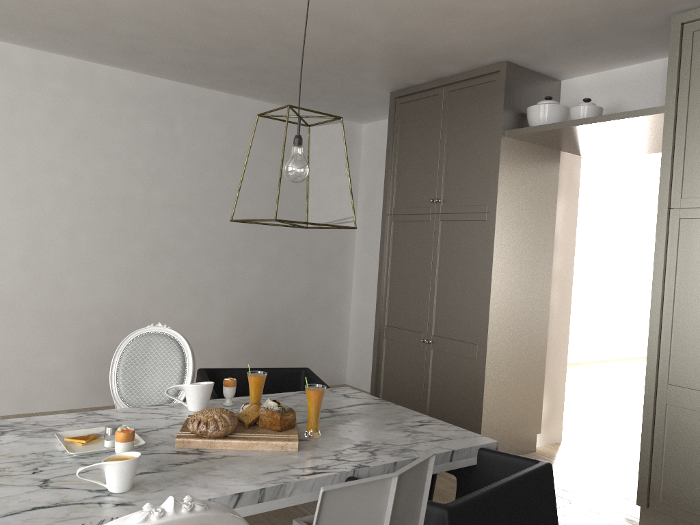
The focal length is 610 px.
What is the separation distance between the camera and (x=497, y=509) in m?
1.60

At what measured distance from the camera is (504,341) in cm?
365

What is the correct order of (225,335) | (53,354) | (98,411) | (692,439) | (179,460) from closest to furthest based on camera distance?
(179,460) < (98,411) < (692,439) < (53,354) < (225,335)

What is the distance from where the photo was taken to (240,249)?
4846 millimetres

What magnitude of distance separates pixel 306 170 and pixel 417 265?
2.23 metres

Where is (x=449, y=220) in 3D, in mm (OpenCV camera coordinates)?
(635, -269, 3873)

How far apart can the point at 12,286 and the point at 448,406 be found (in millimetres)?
2897

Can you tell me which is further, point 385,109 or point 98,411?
point 385,109

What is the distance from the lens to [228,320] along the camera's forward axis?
4.82 meters

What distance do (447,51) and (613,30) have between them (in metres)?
0.88

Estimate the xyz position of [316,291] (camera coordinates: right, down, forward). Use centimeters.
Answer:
(-30, 25, 530)

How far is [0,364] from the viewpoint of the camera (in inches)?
153

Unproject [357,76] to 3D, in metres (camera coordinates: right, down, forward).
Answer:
(0.05, -1.24, 4.06)

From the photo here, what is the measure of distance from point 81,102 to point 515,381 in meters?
3.38

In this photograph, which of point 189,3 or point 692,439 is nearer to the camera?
point 692,439

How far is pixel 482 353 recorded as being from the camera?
3.58m

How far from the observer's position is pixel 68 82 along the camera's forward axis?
4.04m

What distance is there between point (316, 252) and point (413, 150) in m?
1.48

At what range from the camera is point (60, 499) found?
1.38 meters

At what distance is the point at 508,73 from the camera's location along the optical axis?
3.55 meters

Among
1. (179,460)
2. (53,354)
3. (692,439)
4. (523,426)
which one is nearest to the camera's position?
(179,460)

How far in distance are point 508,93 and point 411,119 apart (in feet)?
2.72

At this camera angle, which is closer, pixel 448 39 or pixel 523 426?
pixel 448 39
